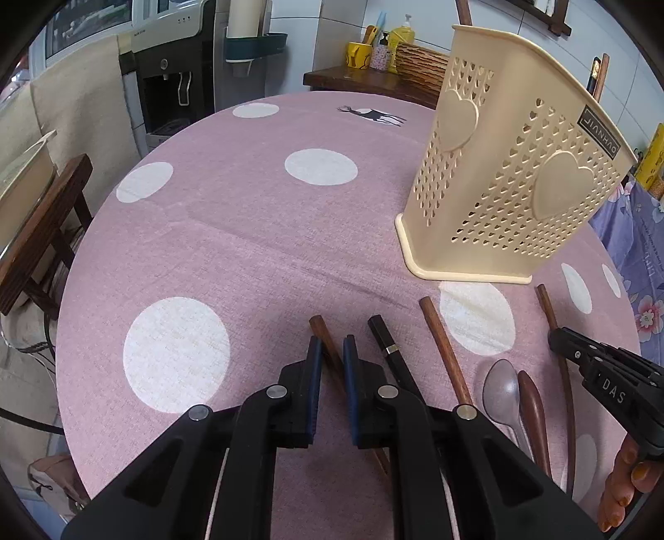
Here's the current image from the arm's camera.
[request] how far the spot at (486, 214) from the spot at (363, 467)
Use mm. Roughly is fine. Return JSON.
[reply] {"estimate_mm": 145}
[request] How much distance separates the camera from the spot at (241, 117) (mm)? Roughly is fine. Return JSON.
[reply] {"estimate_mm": 286}
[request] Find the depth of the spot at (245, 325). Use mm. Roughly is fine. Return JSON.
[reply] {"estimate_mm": 131}
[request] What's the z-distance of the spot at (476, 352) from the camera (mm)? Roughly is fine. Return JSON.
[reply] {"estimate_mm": 137}
